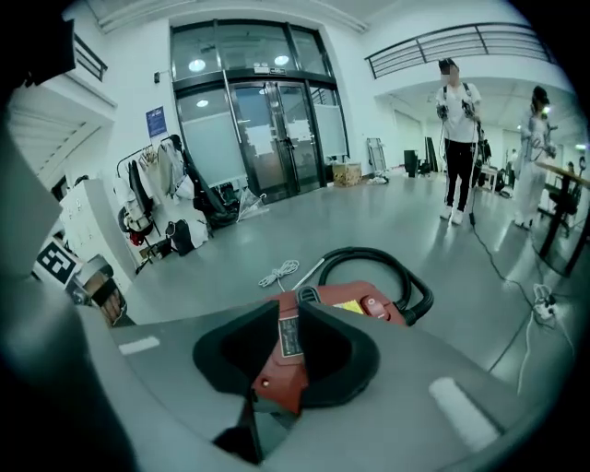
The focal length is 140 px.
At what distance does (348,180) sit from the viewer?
2.92 metres

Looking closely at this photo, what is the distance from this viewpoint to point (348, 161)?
2.98 metres

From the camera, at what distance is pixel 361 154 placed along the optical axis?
3097mm

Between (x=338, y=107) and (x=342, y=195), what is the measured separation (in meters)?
2.50

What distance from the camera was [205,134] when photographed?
6.353 ft

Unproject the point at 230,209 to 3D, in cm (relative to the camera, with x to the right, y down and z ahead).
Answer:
(-116.5, -43.0, 247.6)

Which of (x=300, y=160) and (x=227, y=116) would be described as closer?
(x=227, y=116)

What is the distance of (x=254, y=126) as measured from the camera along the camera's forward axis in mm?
2225

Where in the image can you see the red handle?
(287, 356)

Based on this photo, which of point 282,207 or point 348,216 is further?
point 282,207

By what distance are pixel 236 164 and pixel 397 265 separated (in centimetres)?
280.5

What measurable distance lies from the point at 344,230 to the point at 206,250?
1.62m

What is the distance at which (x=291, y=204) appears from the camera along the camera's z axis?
8.300ft

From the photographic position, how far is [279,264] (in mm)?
1085

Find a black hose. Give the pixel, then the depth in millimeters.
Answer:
(387, 267), 767 millimeters

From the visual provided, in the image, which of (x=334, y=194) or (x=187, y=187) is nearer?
(x=187, y=187)

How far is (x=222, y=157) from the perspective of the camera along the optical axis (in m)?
2.23

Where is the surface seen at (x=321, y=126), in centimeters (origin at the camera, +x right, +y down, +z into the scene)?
(65.0, -244.3, 273.8)

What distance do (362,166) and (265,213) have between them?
2.84 metres
